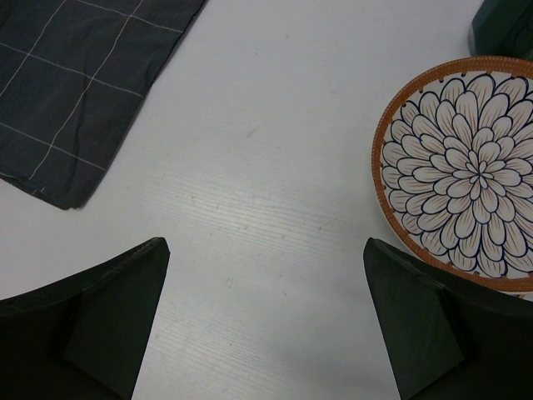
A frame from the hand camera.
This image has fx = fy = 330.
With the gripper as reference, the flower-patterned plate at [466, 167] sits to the right.
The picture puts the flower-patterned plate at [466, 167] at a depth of thirty centimetres.
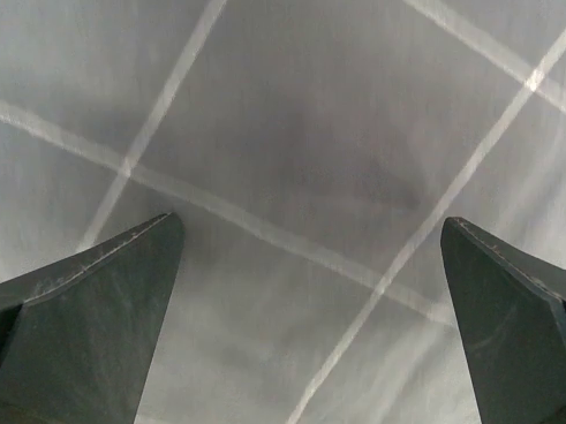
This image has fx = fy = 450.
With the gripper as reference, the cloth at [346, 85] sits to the right.
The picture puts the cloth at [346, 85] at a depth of fourteen centimetres.
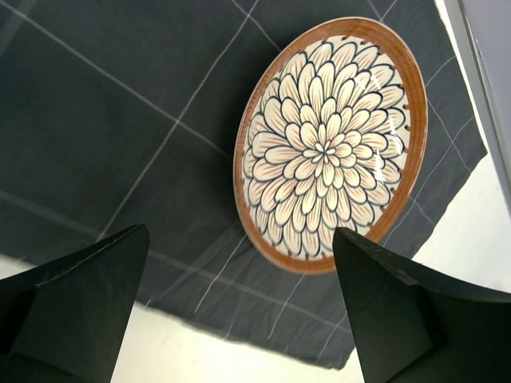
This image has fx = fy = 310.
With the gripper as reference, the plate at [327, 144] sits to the right.
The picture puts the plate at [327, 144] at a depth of twenty-seven centimetres.
